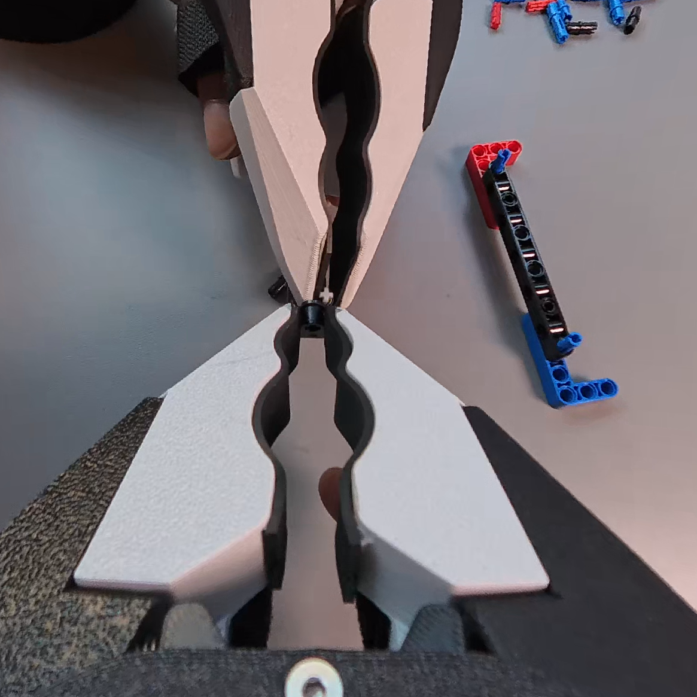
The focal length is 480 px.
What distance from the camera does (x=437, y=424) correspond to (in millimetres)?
91

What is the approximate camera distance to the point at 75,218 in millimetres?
196

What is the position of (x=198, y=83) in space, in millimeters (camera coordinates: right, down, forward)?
(-52, -91, 163)

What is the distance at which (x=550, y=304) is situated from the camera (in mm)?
186

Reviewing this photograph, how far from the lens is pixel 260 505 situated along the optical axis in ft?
0.239

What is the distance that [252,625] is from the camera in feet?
0.494

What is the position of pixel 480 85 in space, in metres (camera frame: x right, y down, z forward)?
(0.063, -0.128, 0.242)

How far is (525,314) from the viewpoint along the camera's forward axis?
0.195 metres

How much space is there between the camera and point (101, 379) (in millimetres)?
173

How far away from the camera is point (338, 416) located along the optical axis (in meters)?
0.113

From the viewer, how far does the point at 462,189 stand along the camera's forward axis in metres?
0.220
